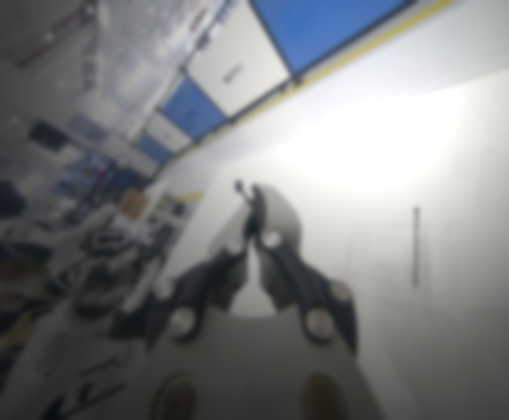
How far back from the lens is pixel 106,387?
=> roughly 1749 mm
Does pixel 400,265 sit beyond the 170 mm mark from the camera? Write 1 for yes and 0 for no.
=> 1
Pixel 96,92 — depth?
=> roughly 4328 mm
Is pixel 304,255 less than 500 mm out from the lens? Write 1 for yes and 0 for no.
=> 1
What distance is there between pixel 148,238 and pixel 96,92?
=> roughly 4213 mm
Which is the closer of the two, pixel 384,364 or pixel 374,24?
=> pixel 384,364
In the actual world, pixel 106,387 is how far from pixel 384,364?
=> roughly 2841 mm
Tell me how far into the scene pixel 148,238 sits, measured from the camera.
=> roughly 2844 mm
